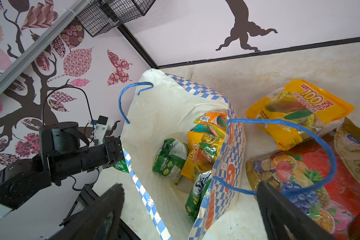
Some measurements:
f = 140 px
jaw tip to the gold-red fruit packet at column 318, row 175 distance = 308 mm.
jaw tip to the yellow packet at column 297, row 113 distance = 346 mm.
